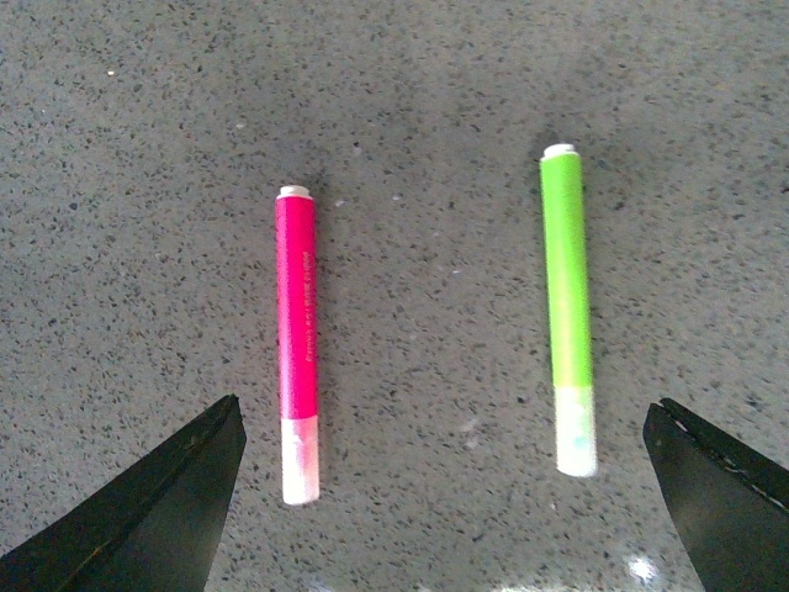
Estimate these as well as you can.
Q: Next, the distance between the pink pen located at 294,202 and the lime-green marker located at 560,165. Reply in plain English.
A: 108 millimeters
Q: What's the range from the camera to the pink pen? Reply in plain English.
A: 203 millimeters.
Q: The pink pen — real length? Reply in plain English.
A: It comes to about 133 millimeters.
